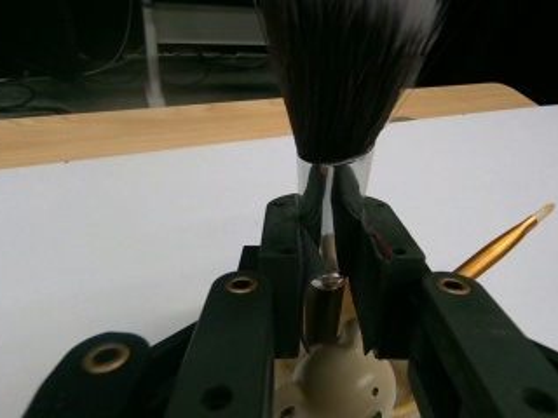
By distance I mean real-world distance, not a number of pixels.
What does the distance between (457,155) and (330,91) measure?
0.340 meters

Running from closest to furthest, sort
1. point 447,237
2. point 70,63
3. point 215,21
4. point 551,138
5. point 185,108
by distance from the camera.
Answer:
1. point 447,237
2. point 185,108
3. point 551,138
4. point 70,63
5. point 215,21

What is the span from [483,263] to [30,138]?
351mm

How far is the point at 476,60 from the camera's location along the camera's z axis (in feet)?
4.234

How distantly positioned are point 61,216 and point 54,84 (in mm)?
1656

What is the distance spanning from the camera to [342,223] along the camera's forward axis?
0.286 feet

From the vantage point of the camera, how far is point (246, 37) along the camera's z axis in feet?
5.209

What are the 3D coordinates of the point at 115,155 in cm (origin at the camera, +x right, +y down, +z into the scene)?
(-12.6, -4.1, 29.5)

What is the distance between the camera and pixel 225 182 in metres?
0.290

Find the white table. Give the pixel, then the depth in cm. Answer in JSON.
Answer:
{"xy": [49, 262], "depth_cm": 22.2}

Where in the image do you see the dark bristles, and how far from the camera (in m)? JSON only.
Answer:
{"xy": [346, 70], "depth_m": 0.066}

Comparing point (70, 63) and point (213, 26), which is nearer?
point (70, 63)

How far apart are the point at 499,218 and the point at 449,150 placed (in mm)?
92

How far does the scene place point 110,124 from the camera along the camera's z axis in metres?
0.352

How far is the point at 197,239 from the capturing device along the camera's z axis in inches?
9.75

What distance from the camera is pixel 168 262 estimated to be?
9.16 inches

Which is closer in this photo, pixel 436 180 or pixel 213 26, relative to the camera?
pixel 436 180

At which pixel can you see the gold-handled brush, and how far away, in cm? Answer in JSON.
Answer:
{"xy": [503, 241], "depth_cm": 13.2}

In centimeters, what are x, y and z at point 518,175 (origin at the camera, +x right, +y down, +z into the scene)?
(23.0, -3.3, 35.6)

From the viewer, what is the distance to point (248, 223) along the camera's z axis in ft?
0.864
